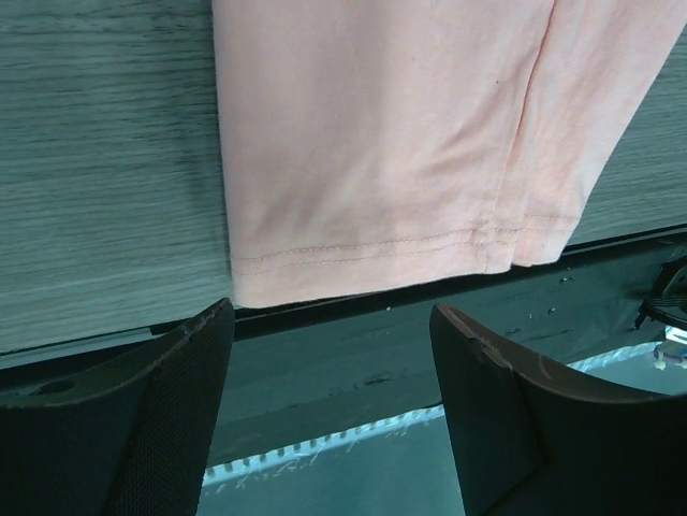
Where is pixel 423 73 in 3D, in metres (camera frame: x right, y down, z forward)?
(0.028, -0.066, 0.148)

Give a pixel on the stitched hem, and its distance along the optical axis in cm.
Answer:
(364, 254), 17.9 cm

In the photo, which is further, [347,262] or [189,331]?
[347,262]

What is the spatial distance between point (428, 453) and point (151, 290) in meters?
0.272

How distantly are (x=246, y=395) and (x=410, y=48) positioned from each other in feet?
0.608

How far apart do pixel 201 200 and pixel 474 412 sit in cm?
11.7

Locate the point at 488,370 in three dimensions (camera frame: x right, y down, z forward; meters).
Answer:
(0.033, 0.025, 0.096)

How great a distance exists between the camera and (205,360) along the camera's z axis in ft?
0.386

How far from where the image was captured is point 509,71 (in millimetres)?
158

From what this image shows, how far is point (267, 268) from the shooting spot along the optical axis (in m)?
0.166

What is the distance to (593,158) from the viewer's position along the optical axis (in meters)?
0.194

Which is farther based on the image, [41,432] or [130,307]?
[130,307]

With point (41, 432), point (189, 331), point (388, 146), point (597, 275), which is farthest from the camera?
point (597, 275)

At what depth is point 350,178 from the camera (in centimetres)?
15.9

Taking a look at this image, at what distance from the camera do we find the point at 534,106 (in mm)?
169

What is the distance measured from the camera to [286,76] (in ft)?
0.436

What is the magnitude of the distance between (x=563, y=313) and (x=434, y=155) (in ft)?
0.594

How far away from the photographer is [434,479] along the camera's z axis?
383mm
